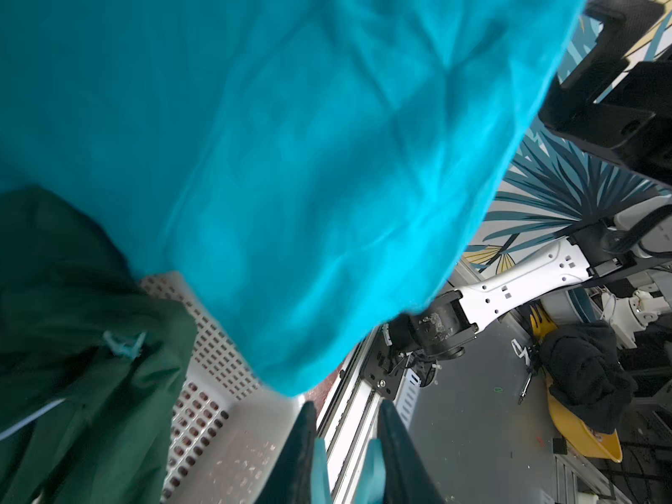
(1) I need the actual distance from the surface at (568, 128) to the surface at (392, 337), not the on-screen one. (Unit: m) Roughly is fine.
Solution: 0.37
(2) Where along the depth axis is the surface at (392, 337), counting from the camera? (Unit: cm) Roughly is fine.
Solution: 47
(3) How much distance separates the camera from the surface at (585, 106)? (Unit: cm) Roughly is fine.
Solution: 17
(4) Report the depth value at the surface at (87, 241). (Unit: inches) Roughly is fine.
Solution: 9
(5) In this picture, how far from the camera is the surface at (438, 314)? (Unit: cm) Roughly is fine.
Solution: 39
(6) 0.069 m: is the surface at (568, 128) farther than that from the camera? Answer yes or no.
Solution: yes
